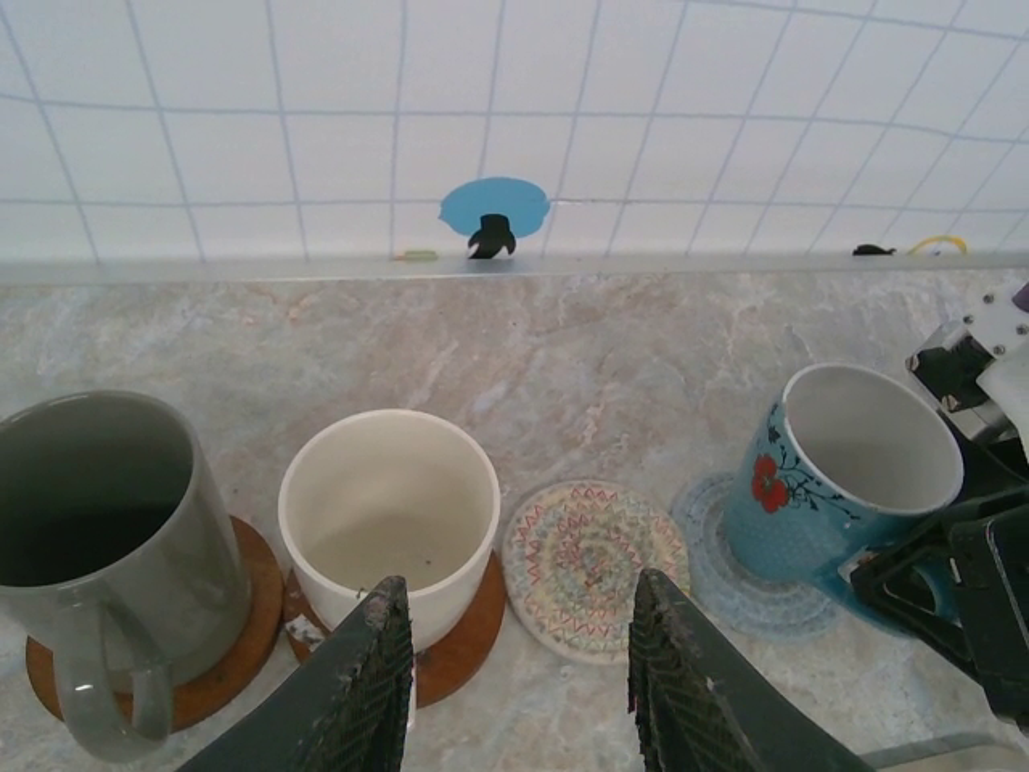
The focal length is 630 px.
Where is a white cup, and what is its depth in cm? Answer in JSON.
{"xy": [386, 505], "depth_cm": 29.6}
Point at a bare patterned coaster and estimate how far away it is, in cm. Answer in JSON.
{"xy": [586, 549], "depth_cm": 35.1}
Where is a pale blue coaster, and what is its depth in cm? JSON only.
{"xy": [705, 520], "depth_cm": 37.3}
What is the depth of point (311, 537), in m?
0.254
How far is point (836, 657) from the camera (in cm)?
33.5
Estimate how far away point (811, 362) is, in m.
0.486
